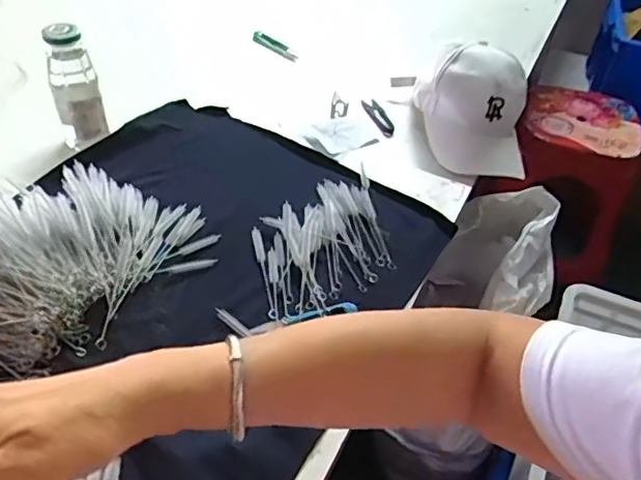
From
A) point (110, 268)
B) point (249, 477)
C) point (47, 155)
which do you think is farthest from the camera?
point (47, 155)

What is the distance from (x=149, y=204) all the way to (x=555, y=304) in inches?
23.81

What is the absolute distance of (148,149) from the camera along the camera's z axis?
0.799 metres

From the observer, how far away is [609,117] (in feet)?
4.101

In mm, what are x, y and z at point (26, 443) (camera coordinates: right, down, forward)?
(-128, 89, 259)

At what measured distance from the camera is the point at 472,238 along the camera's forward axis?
1.039 metres

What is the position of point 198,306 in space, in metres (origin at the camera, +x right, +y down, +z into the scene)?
(-0.129, 0.070, 0.621)

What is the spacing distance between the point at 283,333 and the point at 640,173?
1.186 m

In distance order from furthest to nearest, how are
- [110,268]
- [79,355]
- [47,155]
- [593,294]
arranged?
[593,294] → [47,155] → [110,268] → [79,355]

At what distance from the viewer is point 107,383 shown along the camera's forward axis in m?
0.288

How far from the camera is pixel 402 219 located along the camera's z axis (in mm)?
734

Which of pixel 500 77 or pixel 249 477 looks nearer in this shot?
pixel 249 477

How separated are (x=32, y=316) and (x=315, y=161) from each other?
40.3cm

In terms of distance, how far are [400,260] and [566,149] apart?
2.185ft

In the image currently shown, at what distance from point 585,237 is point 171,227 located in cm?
108.1

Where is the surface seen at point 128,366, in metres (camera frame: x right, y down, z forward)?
(-0.098, 0.065, 0.302)

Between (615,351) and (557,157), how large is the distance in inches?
38.03

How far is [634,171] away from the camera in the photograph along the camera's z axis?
4.099ft

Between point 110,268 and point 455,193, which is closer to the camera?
point 110,268

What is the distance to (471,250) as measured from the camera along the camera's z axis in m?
1.070

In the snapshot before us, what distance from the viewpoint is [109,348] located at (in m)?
0.580

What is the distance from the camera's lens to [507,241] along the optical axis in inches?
41.35

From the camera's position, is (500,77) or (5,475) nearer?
(5,475)
